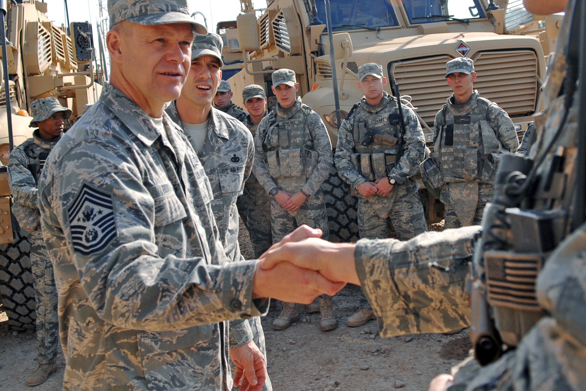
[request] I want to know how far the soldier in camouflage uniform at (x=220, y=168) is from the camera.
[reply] It's roughly 8.3 feet from the lens.
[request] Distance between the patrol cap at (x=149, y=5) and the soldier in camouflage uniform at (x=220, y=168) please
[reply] The distance is about 2.9 feet.
